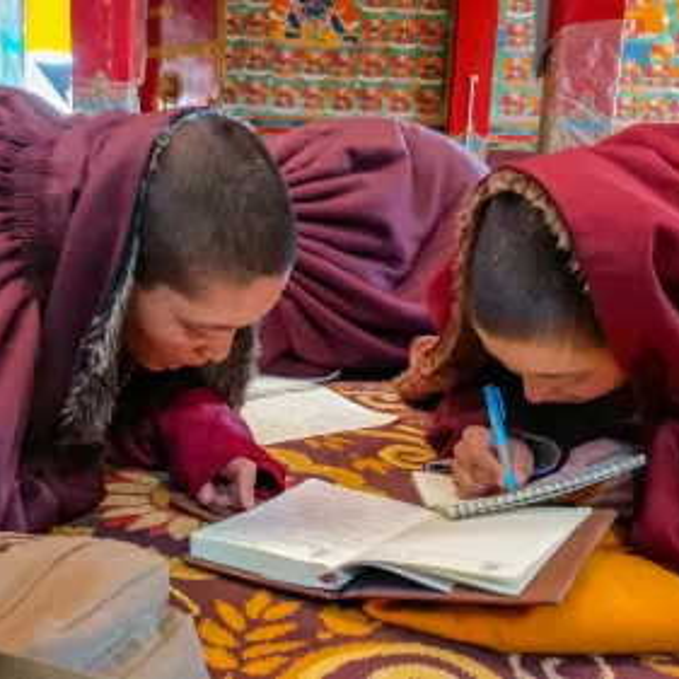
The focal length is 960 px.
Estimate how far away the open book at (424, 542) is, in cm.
89.9
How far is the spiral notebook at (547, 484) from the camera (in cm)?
97.9
